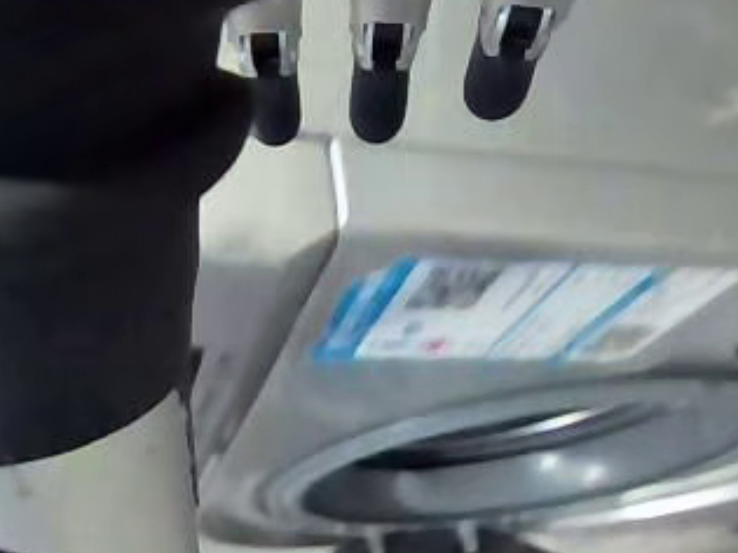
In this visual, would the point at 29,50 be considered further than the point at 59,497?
No

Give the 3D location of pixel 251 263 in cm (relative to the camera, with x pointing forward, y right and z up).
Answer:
(20.7, -3.5, 0.4)

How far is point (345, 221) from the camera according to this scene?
8.93 inches

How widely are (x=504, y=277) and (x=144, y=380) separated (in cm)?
19.3

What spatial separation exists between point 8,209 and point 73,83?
0.42 inches

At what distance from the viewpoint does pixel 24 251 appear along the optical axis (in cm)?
5.2

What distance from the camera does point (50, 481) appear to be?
65 millimetres

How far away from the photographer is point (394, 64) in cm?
16.1

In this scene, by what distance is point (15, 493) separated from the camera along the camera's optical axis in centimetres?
6.5

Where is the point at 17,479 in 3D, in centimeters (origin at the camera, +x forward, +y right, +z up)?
(6.4, -3.3, -1.9)

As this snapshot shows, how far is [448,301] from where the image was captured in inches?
9.59

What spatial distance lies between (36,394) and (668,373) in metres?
0.30

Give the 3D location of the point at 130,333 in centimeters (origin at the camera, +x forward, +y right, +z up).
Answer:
(6.2, -2.2, -0.5)

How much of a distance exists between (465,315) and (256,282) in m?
0.08

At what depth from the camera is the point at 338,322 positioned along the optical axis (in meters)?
0.23

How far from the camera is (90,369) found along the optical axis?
2.43 inches

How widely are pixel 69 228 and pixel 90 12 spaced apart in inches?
0.63

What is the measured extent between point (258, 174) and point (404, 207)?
0.05 metres

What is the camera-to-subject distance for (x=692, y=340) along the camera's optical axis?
0.30 metres
